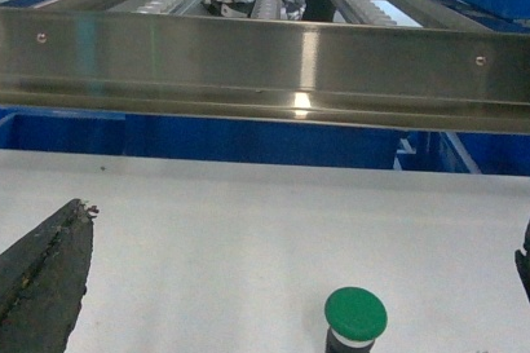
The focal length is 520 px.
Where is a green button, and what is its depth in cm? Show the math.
Position in the image: (354, 310)
Edges: (326, 314), (387, 314)
Apparent size = 387 - 326 = 61 px
Actual size ≈ 3.7 cm
Depth = focal length · actual size / apparent size = 520 · 3.7 / 61 = 31.5 cm
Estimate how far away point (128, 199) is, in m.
0.51
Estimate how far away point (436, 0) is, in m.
0.67
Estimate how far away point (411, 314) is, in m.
0.41
